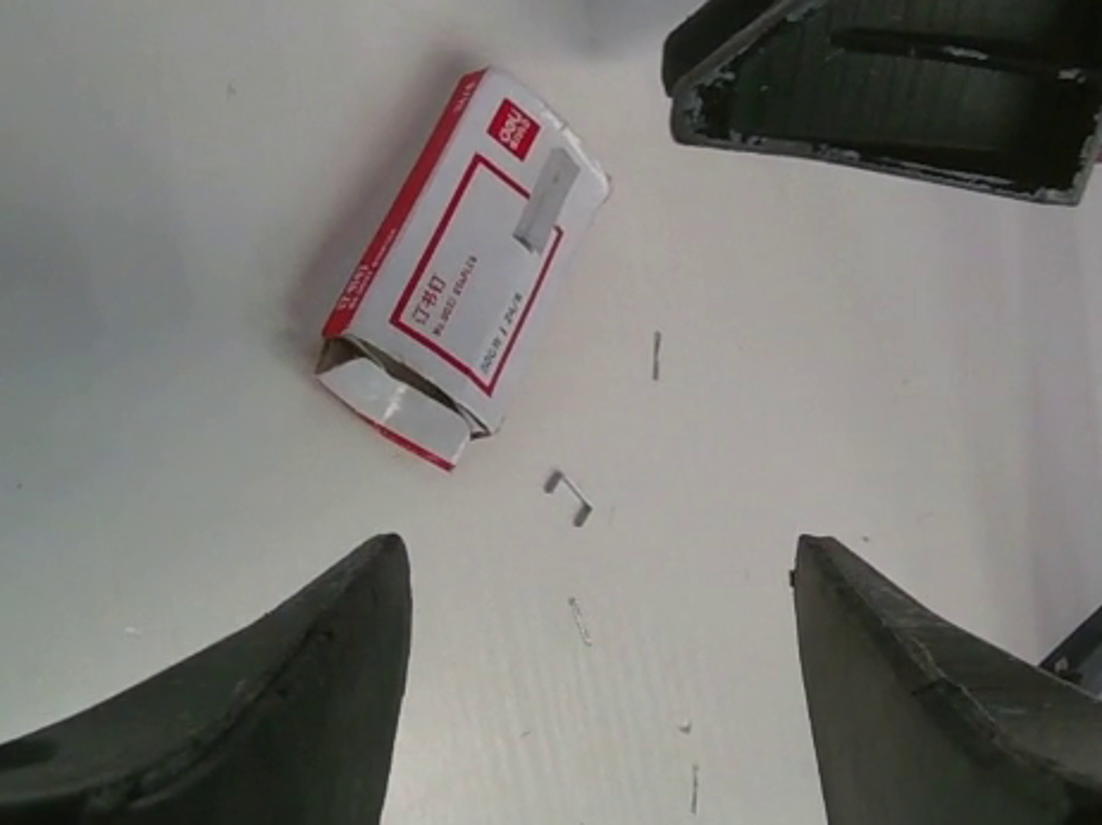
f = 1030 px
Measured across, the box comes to 3.7 cm.
